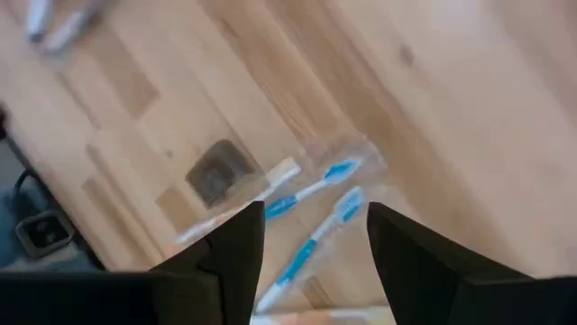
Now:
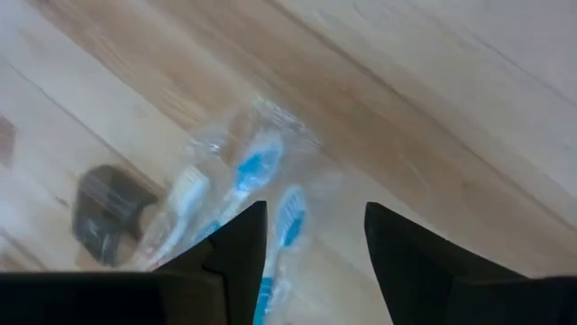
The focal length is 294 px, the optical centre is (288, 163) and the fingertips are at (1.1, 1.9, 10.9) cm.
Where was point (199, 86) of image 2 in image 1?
[317, 113]
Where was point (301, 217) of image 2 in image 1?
[359, 205]
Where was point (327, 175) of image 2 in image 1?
[378, 186]
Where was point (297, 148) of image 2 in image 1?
[368, 167]
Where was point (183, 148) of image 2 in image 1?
[289, 146]
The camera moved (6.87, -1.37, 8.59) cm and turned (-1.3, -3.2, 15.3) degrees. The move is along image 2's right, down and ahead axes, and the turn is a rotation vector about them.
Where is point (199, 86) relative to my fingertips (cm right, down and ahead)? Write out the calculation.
In image 1: (317, 113)
Lens distortion: small
Corrected for the turn = (317, 113) rotated by (1.3, 3.2, -15.3) degrees = (318, 98)
Disparity in x = 318 − 199 = 119 px
Pixels from centre = 318 − 288 = 30 px
Depth = (focal length × move right − pixels from centre × move ahead) ÷ disparity = (294 × 6.87 − 30 × 8.59) ÷ 119 = (2019.78 − 257.7) ÷ 119 = 1762.08 ÷ 119 = 14.8 cm
Right of the camera = (x − centre x) × depth ÷ focal length = (199 − 288) × 14.8 ÷ 294 = -4.5 cm
Down from the camera = (y − centre y) × depth ÷ focal length = (86 − 163) × 14.8 ÷ 294 = -3.9 cm
From the fingertips = (right, down, depth) − fingertips = (-4.5, -3.9, 14.8) − (1.1, 1.9, 10.9) = (-5.6, -5.8, 3.9) cm
Would closing now pinch that exact spot? no
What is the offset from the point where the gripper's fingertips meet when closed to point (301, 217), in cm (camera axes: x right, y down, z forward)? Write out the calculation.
In image 1: (359, 205)
Lens distortion: small
Corrected for the turn = (359, 205) rotated by (1.3, 3.2, -15.3) degrees = (384, 176)
Disparity in x = 384 − 301 = 83 px
Pixels from centre = 384 − 288 = 96 px
Depth = (focal length × move right − pixels from centre × move ahead) ÷ disparity = (294 × 6.87 − 96 × 8.59) ÷ 83 = (2019.78 − 824.64) ÷ 83 = 1195.14 ÷ 83 = 14.4 cm
Right of the camera = (x − centre x) × depth ÷ focal length = (301 − 288) × 14.4 ÷ 294 = 0.6 cm
Down from the camera = (y − centre y) × depth ÷ focal length = (217 − 163) × 14.4 ÷ 294 = 2.6 cm
From the fingertips = (right, down, depth) − fingertips = (0.6, 2.6, 14.4) − (1.1, 1.9, 10.9) = (-0.5, 0.7, 3.5) cm
Would closing now pinch that exact spot? no
